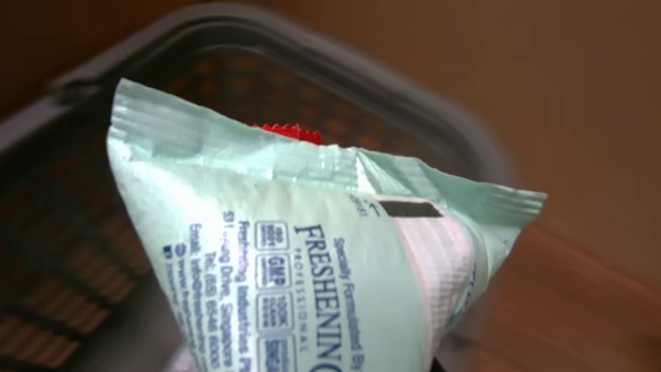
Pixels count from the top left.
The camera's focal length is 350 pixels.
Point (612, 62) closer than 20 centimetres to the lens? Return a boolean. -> False
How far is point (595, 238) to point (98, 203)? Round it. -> 69 centimetres
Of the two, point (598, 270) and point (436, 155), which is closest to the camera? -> Point (436, 155)
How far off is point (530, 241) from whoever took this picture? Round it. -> 57 centimetres
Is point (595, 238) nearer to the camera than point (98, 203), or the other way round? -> Point (98, 203)
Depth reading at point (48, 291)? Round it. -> 28 centimetres
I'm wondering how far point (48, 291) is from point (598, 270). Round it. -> 72 centimetres
